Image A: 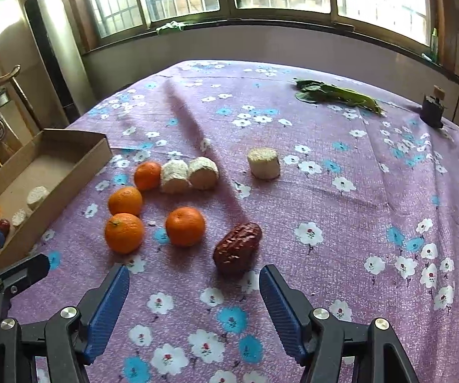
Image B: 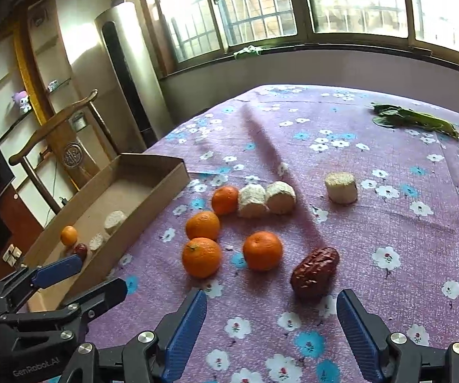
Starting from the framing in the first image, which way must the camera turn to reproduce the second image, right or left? left
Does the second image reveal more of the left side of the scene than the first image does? yes
